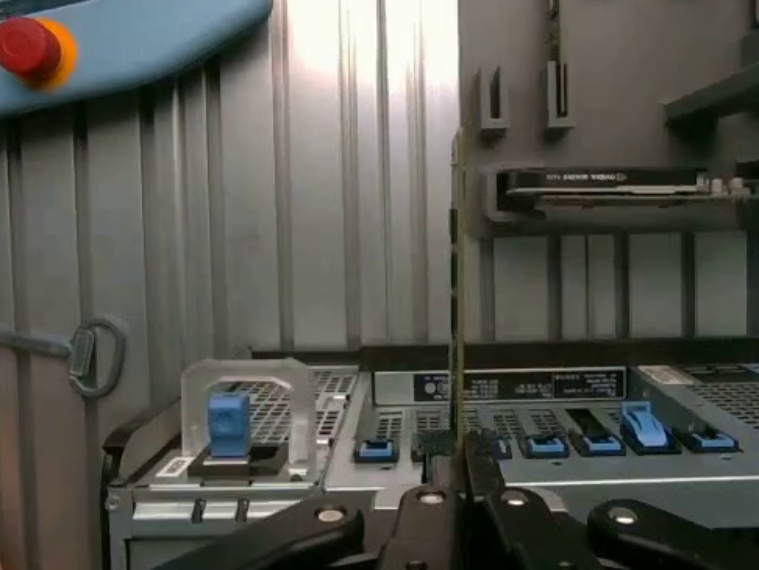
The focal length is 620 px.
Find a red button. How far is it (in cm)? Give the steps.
Location: (24, 46)
Edges: (14, 73), (40, 22)
Size in the image = sqrt((40 - 14)^2 + (73 - 22)^2) = 57 px
Actual size ≈ 2.9 cm
Distance = focal length * actual size / size in the image = 620 * 2.9 / 57 = 31.5 cm
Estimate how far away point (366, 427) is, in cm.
28.7
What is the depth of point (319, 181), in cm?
36.0
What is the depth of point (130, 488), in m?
0.20
